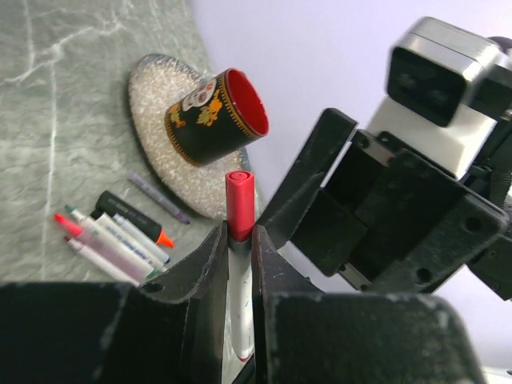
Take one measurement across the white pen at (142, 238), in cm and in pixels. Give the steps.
Real size ≈ 8.0 cm
Endpoints: (114, 214), (169, 261)
Apparent size = √((169 − 114)² + (261 − 214)²) = 72 px
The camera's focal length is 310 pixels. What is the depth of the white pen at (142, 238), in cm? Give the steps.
Depth = focal length × real size ÷ apparent size = 310 × 8.0 ÷ 72 = 34.4 cm
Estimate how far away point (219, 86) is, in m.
0.396
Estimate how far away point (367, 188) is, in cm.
19.3
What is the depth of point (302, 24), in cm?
63.2
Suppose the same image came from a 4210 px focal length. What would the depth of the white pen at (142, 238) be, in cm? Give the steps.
Depth = focal length × real size ÷ apparent size = 4210 × 8.0 ÷ 72 = 467.8 cm
